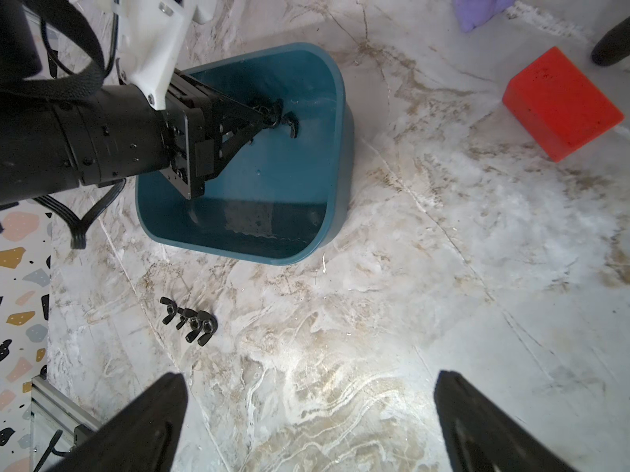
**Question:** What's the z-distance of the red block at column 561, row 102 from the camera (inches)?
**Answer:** 6.3in

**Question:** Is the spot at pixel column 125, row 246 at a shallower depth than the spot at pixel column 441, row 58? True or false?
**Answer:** False

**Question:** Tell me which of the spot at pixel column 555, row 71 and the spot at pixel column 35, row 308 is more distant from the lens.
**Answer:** The spot at pixel column 35, row 308

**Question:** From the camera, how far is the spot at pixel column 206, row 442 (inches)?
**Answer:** 13.2in

